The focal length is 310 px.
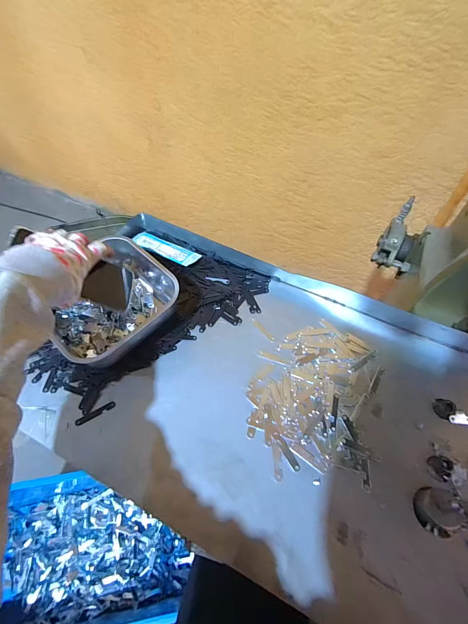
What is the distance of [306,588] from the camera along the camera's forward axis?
0.31 metres

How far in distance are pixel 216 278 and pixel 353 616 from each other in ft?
1.50

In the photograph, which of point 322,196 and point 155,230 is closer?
point 155,230

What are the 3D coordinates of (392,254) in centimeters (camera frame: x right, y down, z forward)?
(31.6, -11.6, 61.3)

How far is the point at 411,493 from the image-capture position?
14.41 inches

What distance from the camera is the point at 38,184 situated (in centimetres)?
201.2

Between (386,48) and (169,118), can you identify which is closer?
(386,48)

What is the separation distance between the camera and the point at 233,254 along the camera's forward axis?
22.68 inches

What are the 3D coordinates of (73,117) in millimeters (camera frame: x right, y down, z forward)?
(-800, -965, 1525)

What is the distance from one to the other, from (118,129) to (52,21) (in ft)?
1.33

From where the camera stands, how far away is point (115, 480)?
36.4cm

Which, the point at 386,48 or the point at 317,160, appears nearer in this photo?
the point at 386,48

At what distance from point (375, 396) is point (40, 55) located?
1.89 meters

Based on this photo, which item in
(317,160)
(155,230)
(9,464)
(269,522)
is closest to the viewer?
(9,464)

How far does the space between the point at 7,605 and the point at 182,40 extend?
1.67 m

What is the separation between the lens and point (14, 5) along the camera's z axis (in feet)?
4.09

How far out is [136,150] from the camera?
4.708 feet

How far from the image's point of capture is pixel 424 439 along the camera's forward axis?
40.6 cm

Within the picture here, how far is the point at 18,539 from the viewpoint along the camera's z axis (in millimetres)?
798

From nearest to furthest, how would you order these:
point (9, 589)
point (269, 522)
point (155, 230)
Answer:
point (269, 522)
point (155, 230)
point (9, 589)

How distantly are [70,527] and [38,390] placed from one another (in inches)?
22.46

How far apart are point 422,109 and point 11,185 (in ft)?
7.59

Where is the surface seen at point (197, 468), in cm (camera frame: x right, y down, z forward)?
(-4.5, 18.9, 37.1)
